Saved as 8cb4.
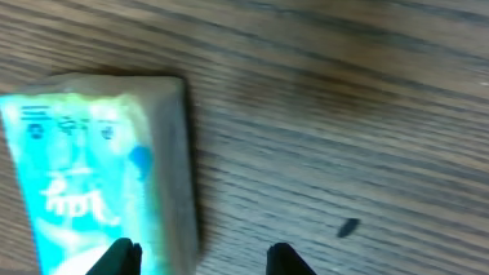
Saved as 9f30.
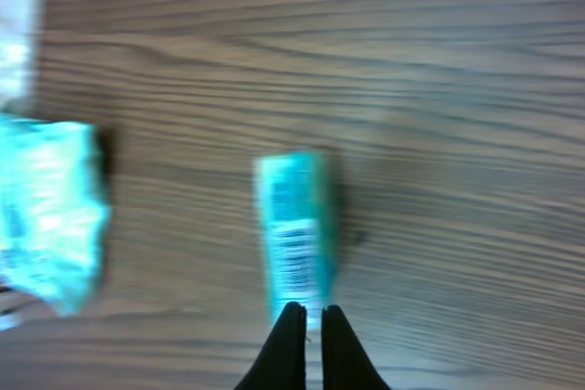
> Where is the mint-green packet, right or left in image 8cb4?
left
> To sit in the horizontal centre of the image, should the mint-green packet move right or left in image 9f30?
right
